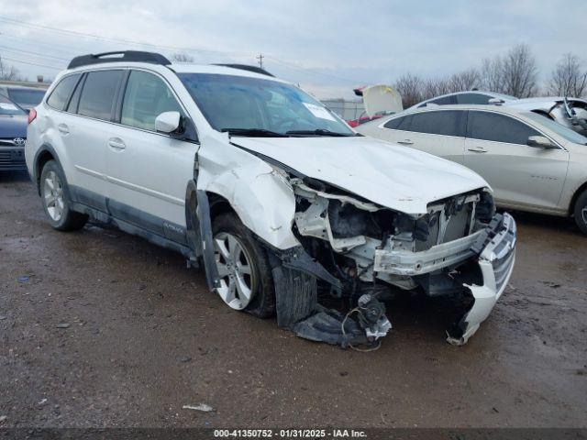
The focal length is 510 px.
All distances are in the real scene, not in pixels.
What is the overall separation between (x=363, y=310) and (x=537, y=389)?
1.10 m

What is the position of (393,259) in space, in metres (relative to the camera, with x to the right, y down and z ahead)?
(0.59, 0.24, 3.05)

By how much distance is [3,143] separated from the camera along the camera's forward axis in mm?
8789

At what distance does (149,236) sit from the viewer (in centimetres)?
445

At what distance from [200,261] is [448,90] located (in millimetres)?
34212

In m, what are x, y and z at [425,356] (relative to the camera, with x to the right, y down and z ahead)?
(0.86, 0.89, 3.34)

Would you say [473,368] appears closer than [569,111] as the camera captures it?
Yes

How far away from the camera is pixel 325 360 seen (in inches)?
127

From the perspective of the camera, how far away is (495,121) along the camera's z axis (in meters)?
7.01

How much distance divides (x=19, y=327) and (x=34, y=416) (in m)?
1.13

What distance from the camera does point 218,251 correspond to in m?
3.81

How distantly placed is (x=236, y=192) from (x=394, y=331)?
4.93 feet

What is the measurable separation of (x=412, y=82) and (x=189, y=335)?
34050mm

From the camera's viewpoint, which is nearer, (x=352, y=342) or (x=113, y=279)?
(x=352, y=342)

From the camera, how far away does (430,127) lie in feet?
24.8

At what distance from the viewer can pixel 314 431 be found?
257cm

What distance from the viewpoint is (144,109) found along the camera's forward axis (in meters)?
4.46

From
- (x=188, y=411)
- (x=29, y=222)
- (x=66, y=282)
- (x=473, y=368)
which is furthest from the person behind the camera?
(x=29, y=222)

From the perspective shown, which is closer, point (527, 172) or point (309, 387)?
point (309, 387)

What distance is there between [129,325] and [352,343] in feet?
5.15

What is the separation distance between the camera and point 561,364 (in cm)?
331

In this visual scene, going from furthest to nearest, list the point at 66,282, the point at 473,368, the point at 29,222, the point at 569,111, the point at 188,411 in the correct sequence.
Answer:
1. the point at 569,111
2. the point at 29,222
3. the point at 66,282
4. the point at 473,368
5. the point at 188,411

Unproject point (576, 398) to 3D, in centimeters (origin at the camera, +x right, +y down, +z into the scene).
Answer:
(161, 102, 293)
